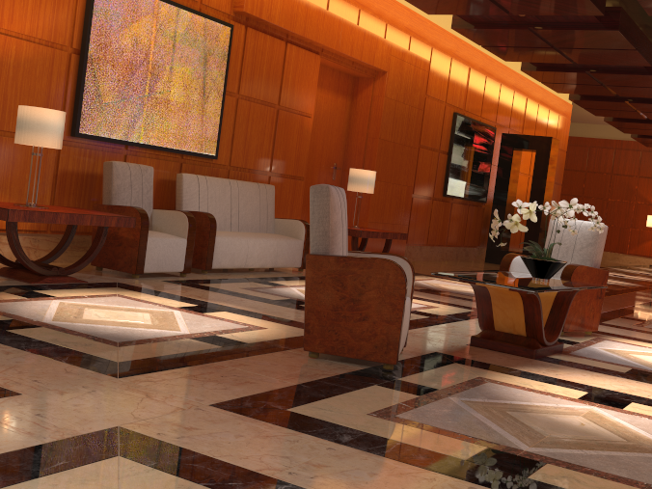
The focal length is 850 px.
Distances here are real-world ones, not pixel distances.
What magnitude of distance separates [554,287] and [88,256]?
3.53 metres

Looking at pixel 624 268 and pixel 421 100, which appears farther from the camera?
pixel 624 268

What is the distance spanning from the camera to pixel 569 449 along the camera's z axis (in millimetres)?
3484

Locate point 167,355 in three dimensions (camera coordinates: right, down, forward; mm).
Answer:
(-801, 560, 4349)

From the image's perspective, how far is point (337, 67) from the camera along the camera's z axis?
1160 cm

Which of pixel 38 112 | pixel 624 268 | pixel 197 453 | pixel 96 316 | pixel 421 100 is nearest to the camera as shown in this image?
pixel 197 453

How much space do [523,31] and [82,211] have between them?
6481 millimetres

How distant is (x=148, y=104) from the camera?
8.23 m

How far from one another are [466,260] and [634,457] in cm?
1268

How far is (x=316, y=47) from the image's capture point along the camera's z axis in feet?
35.0

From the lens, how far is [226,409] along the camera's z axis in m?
3.46

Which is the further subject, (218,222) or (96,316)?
(218,222)

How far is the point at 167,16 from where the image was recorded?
828 cm

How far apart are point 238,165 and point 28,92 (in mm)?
2968

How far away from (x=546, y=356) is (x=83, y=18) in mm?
4831

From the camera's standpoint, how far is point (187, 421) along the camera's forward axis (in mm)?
3216

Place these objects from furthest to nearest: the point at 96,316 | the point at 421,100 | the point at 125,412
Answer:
the point at 421,100 → the point at 96,316 → the point at 125,412

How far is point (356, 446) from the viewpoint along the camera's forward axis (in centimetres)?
317

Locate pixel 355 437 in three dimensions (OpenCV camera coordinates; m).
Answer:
(0.11, 0.74, 3.29)

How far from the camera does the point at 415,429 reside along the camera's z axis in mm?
3505

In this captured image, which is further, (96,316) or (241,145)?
(241,145)

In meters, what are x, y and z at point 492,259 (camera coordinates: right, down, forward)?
(3.18, 0.29, 16.25)

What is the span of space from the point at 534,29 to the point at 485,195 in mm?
5927
